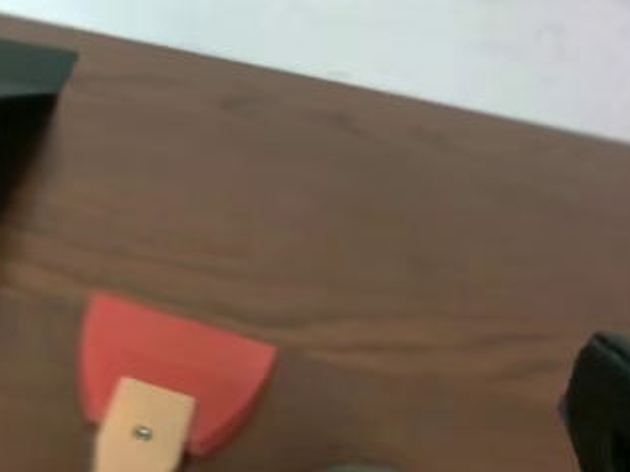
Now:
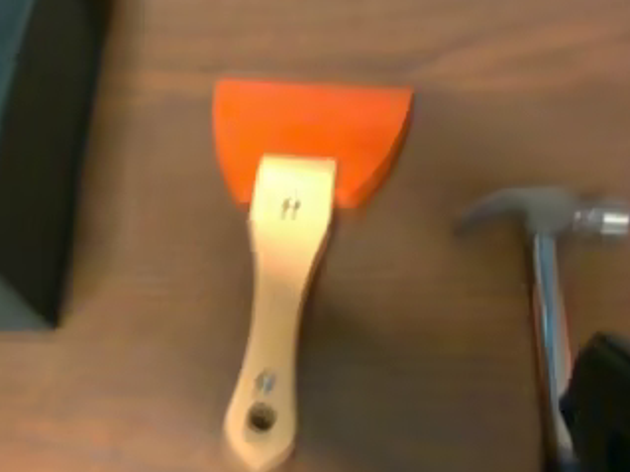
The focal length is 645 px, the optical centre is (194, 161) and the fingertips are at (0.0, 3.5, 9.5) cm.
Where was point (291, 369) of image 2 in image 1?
out of view
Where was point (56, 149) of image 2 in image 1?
out of view
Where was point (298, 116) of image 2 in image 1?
[165, 346]
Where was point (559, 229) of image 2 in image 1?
out of view
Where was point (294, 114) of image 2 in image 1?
[162, 343]
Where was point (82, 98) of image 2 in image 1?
out of view
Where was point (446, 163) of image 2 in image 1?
[298, 426]
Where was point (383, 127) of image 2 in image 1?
[245, 377]
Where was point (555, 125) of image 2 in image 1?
[399, 413]
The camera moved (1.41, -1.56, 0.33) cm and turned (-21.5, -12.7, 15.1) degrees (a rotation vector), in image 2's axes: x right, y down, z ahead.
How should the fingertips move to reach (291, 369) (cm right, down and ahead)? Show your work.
Match in image 1: out of view, so can't triangulate
Depth by eye ≈ 24.3 cm
Right of the camera = (x - centre x) * depth / focal length = (291 - 194) * 24.3 / 645 = 3.7 cm
Down from the camera = (y - centre y) * depth / focal length = (369 - 161) * 24.3 / 645 = 7.8 cm
Offset = (right, down, depth) - fingertips = (3.7, 7.8, 24.3) - (0.0, 3.5, 9.5) = (3.7, 4.3, 14.8) cm
Is that point where the fingertips would close? no
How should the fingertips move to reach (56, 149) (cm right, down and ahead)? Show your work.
Match in image 1: out of view, so can't triangulate
Depth by eye ≈ 29.9 cm
Right of the camera = (x - centre x) * depth / focal length = (56 - 194) * 29.9 / 645 = -6.4 cm
Down from the camera = (y - centre y) * depth / focal length = (149 - 161) * 29.9 / 645 = -0.6 cm
Offset = (right, down, depth) - fingertips = (-6.4, -0.6, 29.9) - (0.0, 3.5, 9.5) = (-6.4, -4.1, 20.4) cm
Is that point where the fingertips would close? no
